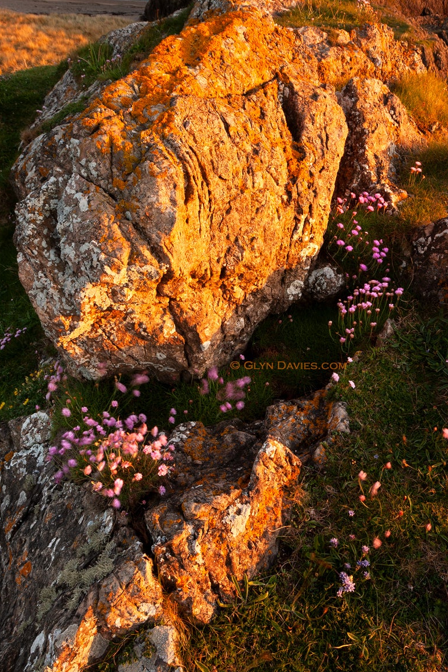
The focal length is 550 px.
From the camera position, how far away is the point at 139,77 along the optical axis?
6356 millimetres

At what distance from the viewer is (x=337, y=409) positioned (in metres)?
5.68

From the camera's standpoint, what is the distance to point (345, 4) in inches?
617

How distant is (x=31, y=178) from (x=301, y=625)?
5173 millimetres

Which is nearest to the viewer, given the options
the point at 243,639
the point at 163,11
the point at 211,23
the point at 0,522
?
the point at 243,639

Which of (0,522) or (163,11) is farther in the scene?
(163,11)

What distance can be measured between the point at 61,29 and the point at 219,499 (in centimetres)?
4319

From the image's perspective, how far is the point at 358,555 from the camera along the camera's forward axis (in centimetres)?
475

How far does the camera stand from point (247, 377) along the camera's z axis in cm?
650

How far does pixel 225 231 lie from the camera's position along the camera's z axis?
21.0 feet

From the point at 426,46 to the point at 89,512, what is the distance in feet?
55.7

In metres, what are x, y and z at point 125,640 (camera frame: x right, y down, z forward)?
(-0.75, 2.34, 4.38)

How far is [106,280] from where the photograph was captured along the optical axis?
5.61m

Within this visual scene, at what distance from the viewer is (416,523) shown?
4.80m

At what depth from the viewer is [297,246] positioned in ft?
23.5

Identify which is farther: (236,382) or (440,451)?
(236,382)

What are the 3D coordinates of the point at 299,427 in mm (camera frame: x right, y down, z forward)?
(808, 954, 5763)

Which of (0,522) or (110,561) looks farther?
(0,522)

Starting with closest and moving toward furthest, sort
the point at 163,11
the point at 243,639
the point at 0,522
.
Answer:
the point at 243,639
the point at 0,522
the point at 163,11

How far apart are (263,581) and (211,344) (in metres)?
2.69

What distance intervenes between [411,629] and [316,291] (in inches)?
168

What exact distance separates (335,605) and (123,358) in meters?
3.34

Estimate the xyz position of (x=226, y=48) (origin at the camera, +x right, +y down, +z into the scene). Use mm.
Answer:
(44, -3593, 6844)
